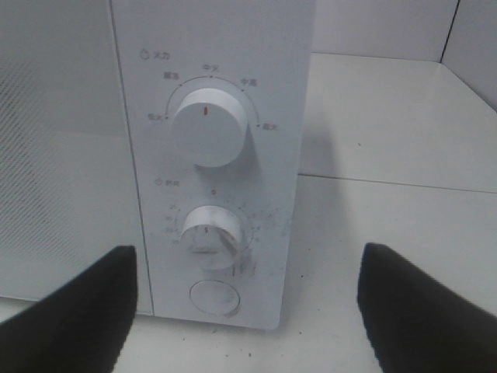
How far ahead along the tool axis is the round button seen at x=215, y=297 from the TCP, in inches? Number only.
4.9
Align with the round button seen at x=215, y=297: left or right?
left
